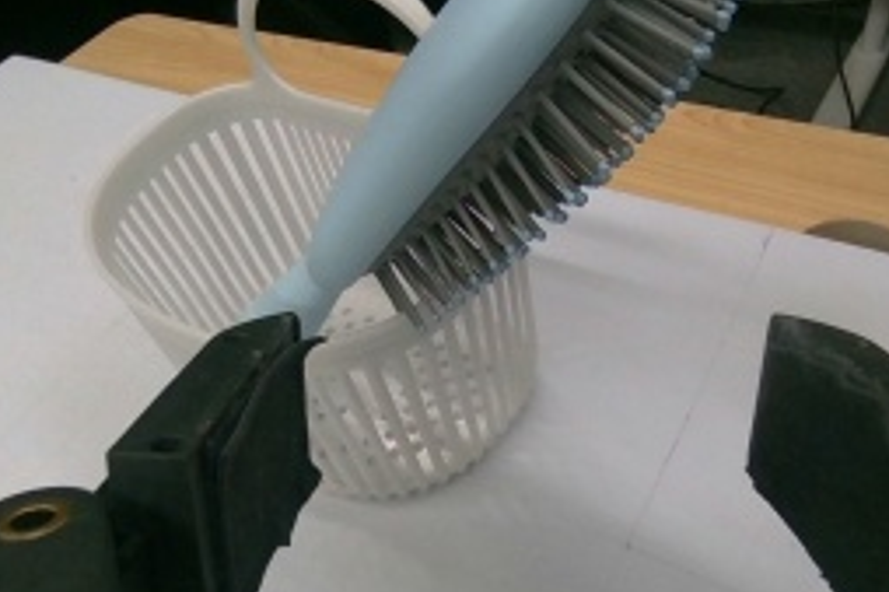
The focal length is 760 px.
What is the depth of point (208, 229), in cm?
27.7
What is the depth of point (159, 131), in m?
0.256
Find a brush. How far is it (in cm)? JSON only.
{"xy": [561, 50], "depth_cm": 12.1}
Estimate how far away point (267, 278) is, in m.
0.295
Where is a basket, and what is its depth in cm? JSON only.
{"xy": [208, 201], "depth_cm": 27.5}
